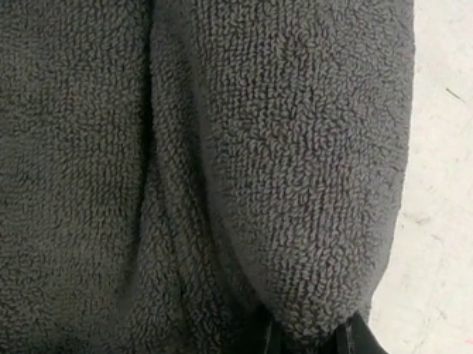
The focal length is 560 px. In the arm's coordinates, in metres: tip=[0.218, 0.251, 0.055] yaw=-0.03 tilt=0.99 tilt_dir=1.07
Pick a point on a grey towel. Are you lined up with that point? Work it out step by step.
Grey towel: pixel (132, 109)
Spot straight below the gripper: (230, 297)
Error right in the picture ≈ -0.037 m
Error up in the picture ≈ 0.056 m
Picture right, in the arm's axes = (cos(yaw), sin(yaw)) = (cos(-0.03), sin(-0.03)) = (1.000, -0.030)
Picture up, in the arm's axes = (-sin(yaw), cos(yaw)) = (0.030, 1.000)
Move = error right × picture right + error up × picture up = -0.037 × (1.000, -0.030) + 0.056 × (0.030, 1.000) = (-0.035, 0.057) m
New position = tip + move = (0.218, 0.251) + (-0.035, 0.057) = (0.183, 0.308) m
Distance to move = √((-0.035)² + 0.057²) = 0.067 m
Lined up (within 0.02 m)? 0.067 ≥ 0.02, so no
